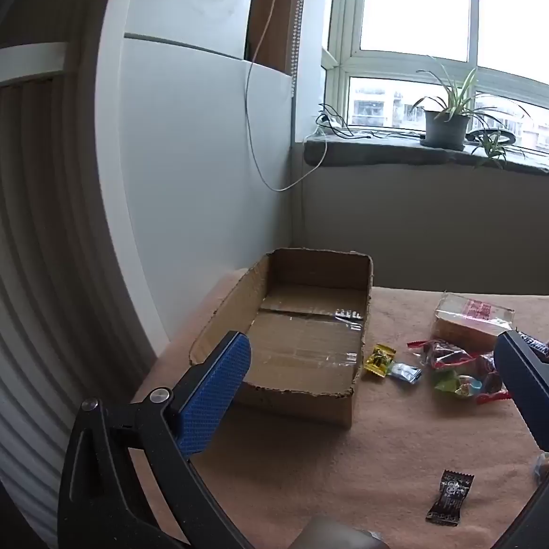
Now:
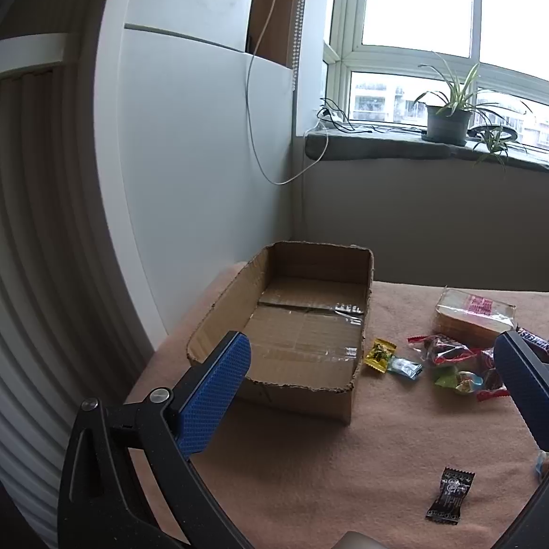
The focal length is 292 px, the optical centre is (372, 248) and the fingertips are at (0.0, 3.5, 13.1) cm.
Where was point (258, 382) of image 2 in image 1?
[260, 388]
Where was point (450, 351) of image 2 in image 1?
[449, 356]
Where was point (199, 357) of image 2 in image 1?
[200, 360]
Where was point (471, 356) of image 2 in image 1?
[470, 360]
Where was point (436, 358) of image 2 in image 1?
[435, 362]
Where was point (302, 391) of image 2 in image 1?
[303, 397]
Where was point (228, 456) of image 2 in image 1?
[231, 460]
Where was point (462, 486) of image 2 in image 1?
[461, 488]
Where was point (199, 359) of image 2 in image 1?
[200, 362]
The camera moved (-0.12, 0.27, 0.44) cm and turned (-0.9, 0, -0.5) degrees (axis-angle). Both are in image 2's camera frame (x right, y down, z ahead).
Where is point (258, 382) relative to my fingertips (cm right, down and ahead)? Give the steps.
Same point in image 1: (260, 388)
Lens distortion: too large to triangulate
Estimated depth ≈ 21.1 cm
Right of the camera ≈ -9.5 cm
Down from the camera ≈ 11.1 cm
From the fingertips = (right, down, depth) − fingertips = (-9.5, 11.1, 21.1) − (0.0, 3.5, 13.1) = (-9.5, 7.6, 8.0) cm
Between the fingers? no
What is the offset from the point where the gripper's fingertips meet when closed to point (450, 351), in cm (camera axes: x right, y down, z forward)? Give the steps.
Same point in image 1: (449, 356)
Lens distortion: small
Without the rotation = (449, 356) rotated by (0.9, 0, 0.5) degrees = (448, 351)
Parallax in x = 448 − 450 = -2 px, too small to triangulate
Estimated depth ≈ 30.1 cm
Right of the camera ≈ 8.6 cm
Down from the camera ≈ 11.4 cm
From the fingertips = (right, down, depth) − fingertips = (8.6, 11.4, 30.1) − (0.0, 3.5, 13.1) = (8.6, 7.9, 17.0) cm
Between the fingers? no
